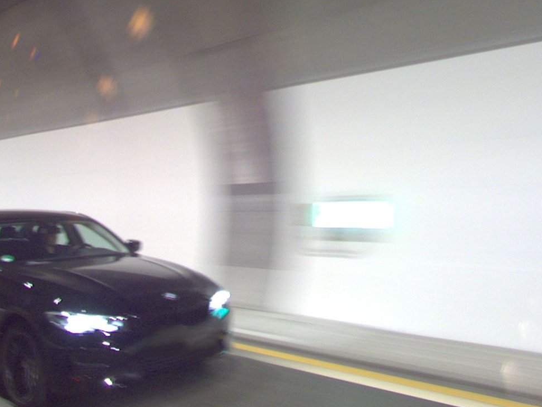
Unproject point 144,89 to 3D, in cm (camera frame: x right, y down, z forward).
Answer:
(-210, -183, 915)

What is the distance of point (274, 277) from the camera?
780 centimetres

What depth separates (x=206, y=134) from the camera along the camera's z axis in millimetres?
8632

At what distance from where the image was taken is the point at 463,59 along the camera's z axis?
6035mm

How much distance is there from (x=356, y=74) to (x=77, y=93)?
5765mm

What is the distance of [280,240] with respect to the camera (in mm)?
7820

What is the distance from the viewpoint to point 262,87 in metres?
7.74

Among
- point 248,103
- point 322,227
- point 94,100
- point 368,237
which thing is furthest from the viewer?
point 94,100

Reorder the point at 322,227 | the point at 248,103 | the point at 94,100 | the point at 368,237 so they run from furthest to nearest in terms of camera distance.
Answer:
1. the point at 94,100
2. the point at 248,103
3. the point at 322,227
4. the point at 368,237

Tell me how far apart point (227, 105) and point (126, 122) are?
240cm

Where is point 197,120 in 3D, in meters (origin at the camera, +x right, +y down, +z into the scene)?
(-1.14, -1.25, 8.66)

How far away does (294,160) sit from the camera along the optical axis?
767 cm

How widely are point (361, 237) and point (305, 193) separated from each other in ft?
3.30

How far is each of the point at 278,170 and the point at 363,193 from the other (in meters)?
1.40

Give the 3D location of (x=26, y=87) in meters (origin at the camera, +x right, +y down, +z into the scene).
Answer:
(-4.92, -2.27, 11.05)

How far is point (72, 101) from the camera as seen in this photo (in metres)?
10.4

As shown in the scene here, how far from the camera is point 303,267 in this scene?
295 inches

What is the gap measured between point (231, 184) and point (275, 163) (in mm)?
887

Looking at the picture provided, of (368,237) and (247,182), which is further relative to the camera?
(247,182)

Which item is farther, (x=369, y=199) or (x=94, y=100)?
(x=94, y=100)

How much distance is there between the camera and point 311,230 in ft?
24.7

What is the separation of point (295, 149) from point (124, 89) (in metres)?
3.60

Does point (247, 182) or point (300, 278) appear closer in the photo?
point (300, 278)
